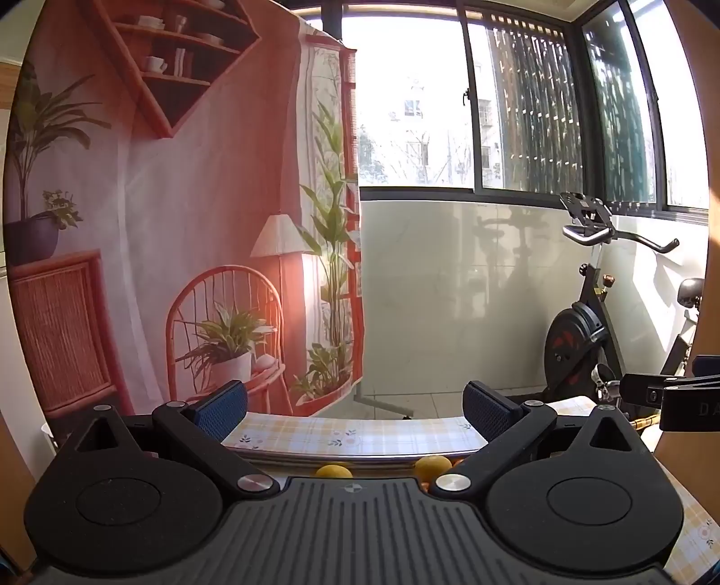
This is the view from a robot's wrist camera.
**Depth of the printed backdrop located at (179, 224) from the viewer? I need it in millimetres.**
683 mm.

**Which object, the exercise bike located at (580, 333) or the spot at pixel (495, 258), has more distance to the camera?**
The spot at pixel (495, 258).

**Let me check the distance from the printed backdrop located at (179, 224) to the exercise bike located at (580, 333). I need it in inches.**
57.9 in.

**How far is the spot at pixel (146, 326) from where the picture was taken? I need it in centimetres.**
64.0 cm.

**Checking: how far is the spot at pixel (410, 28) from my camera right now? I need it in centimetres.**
134.8 cm.

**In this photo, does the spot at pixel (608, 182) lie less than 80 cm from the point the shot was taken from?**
Nope.

